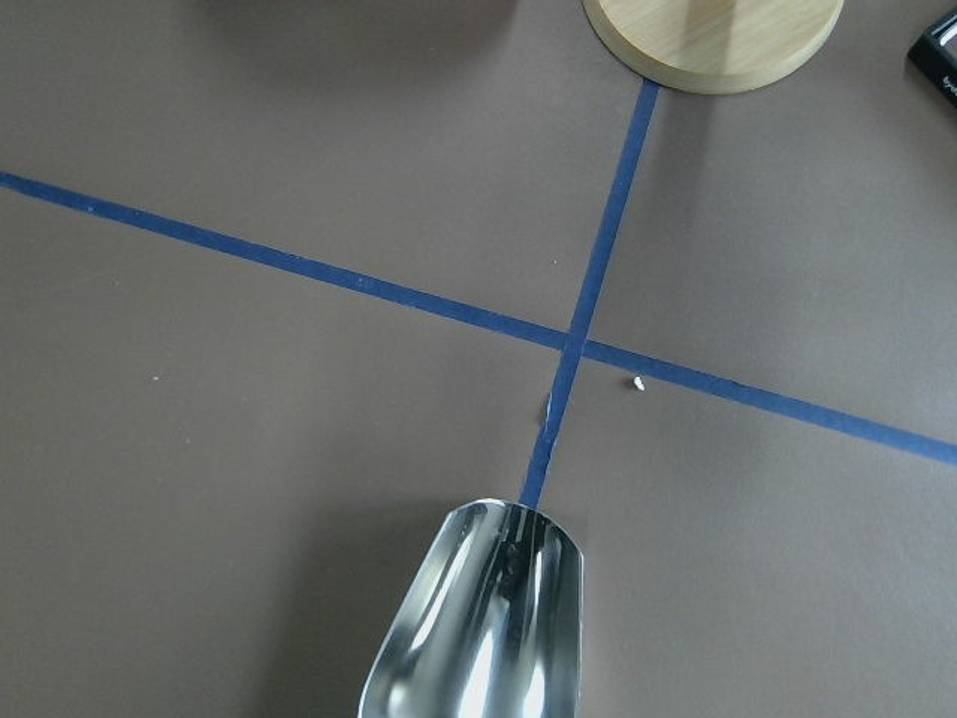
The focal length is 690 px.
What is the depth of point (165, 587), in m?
0.364
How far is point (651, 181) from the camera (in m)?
0.385
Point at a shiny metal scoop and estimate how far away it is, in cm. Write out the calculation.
Location: (483, 642)
Endpoints: (399, 608), (580, 608)
Span in the image = 580 - 399 = 181 px
True span ≈ 8.9 cm
Depth = focal length × true span / span in the image = 690 × 8.9 / 181 = 33.9 cm
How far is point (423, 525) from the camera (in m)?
0.362
